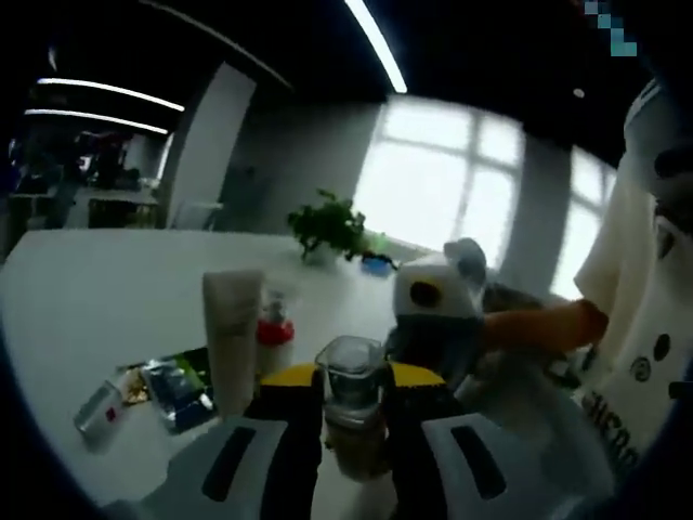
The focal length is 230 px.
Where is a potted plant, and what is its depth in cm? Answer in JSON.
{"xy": [328, 230], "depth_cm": 99.6}
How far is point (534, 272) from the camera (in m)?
1.859
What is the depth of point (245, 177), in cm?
313.7
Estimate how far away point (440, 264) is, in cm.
17.3
